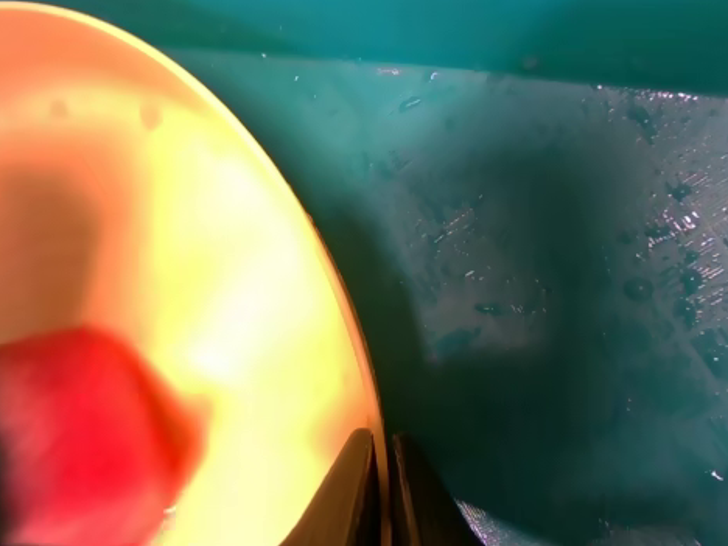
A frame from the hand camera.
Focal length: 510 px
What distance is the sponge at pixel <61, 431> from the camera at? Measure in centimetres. about 10.6 centimetres
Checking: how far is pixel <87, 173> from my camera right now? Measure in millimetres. about 123 millimetres
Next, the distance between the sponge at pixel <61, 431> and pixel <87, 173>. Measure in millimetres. about 59 millimetres
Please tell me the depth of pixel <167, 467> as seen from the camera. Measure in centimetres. about 11.3 centimetres
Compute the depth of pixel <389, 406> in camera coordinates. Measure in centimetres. about 10.2 centimetres
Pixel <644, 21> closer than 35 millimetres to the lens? no
